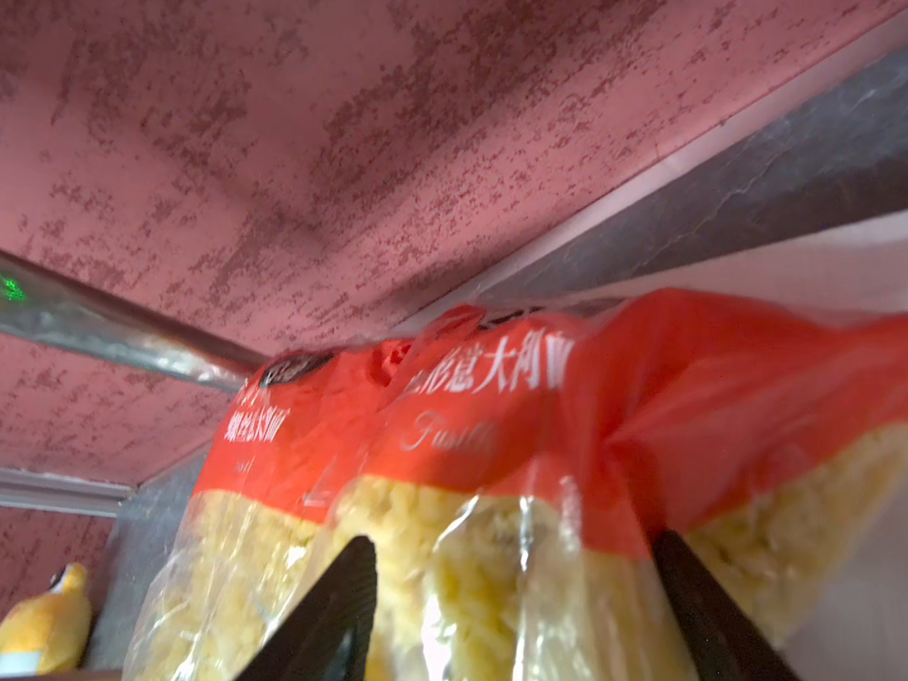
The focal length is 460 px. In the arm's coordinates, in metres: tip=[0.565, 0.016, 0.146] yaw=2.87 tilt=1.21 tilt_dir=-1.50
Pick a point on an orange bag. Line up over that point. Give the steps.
Orange bag: pixel (510, 448)
Going straight down, the gripper lands at: (499, 564)
Offset right in the picture ≈ 0.004 m
Offset up in the picture ≈ 0.022 m
Picture right, in the arm's axes = (cos(yaw), sin(yaw)) = (cos(2.87), sin(2.87)) = (-0.963, 0.268)
Picture up, in the arm's axes = (-sin(yaw), cos(yaw)) = (-0.268, -0.963)
Move = offset right * picture right + offset up * picture up = 0.004 * (-0.963, 0.268) + 0.022 * (-0.268, -0.963) = (-0.010, -0.020) m
New position = tip + move = (0.565, 0.016) + (-0.010, -0.020) = (0.555, -0.004) m
Distance to move = sqrt((-0.010)^2 + (-0.020)^2) = 0.022 m
Lined up before moving (within 0.02 m)? 0.022 >= 0.02, so no
